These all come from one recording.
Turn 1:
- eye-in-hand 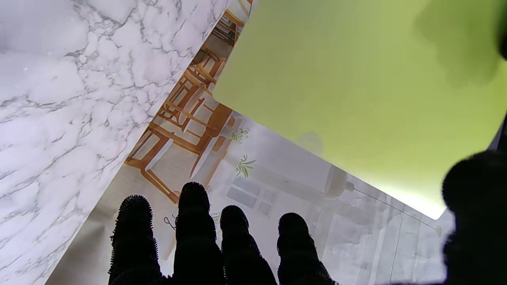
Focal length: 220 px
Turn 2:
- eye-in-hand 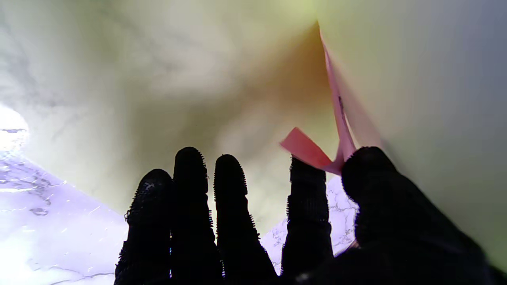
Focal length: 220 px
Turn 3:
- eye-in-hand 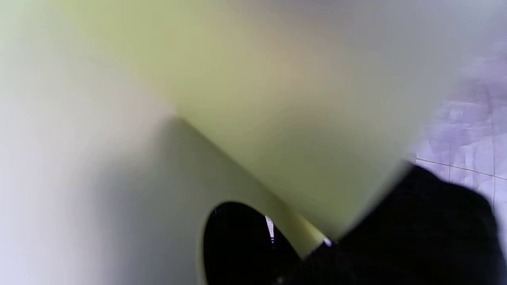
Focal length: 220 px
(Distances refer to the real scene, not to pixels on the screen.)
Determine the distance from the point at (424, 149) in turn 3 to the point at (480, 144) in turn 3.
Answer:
Approx. 5.5 inches.
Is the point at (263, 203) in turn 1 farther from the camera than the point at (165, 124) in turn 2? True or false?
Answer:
True.
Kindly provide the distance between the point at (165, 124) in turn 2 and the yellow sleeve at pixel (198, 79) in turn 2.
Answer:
Approx. 1.5 inches.
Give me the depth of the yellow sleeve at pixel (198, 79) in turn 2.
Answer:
Approx. 5.6 inches.
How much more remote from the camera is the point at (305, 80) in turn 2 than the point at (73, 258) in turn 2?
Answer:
Approx. 2.3 inches.
